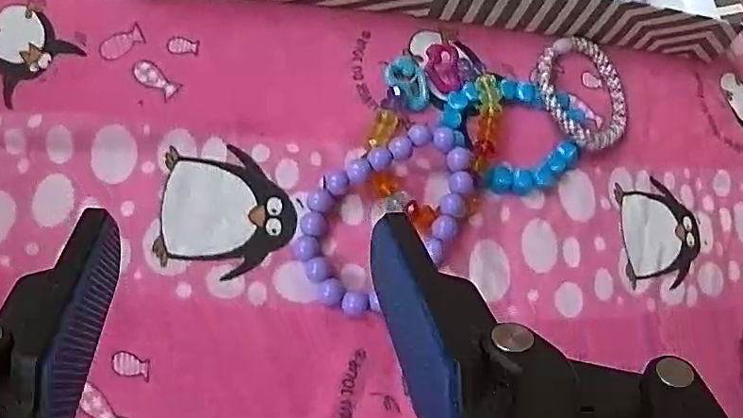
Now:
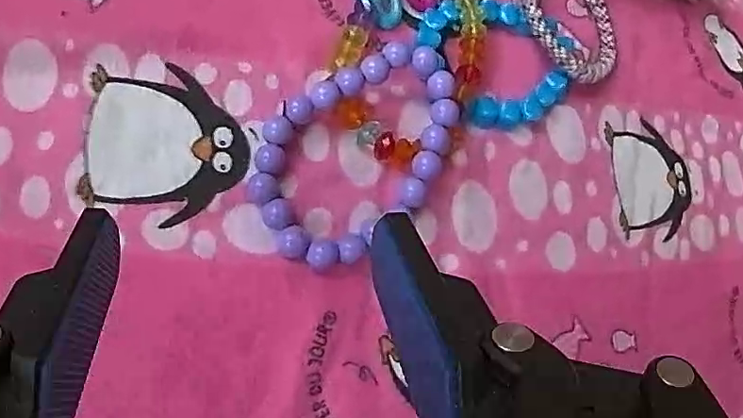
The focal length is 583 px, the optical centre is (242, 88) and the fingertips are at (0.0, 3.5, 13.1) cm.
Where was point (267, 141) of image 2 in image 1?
[310, 208]
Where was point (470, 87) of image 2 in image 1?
[486, 159]
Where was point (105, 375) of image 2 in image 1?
[168, 396]
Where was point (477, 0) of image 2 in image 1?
[495, 82]
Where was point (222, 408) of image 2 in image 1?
out of view
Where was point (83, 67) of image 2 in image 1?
[158, 148]
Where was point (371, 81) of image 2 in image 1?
[398, 158]
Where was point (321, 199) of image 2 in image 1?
[355, 257]
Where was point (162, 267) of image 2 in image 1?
[221, 311]
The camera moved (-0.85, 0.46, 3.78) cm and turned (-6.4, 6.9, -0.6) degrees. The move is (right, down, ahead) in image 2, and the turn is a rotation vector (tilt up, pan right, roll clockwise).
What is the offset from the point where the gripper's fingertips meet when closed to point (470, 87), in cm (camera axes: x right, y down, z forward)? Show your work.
Same point in image 1: (486, 159)
Lens distortion: too large to triangulate
Depth ≈ 18.9 cm
Right of the camera ≈ 7.8 cm
Down from the camera ≈ -0.1 cm
From the fingertips = (right, down, depth) − fingertips = (7.8, -0.1, 18.9) − (0.0, 3.5, 13.1) = (7.8, -3.6, 5.8) cm
Would closing now pinch that exact spot? no
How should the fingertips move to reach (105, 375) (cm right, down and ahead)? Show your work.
Same point in image 1: (168, 396)
Lens distortion: too large to triangulate
Depth ≈ 14.5 cm
Right of the camera ≈ -3.8 cm
Down from the camera ≈ 8.0 cm
From the fingertips = (right, down, depth) − fingertips = (-3.8, 8.0, 14.5) − (0.0, 3.5, 13.1) = (-3.8, 4.5, 1.4) cm
Would closing now pinch that exact spot? no
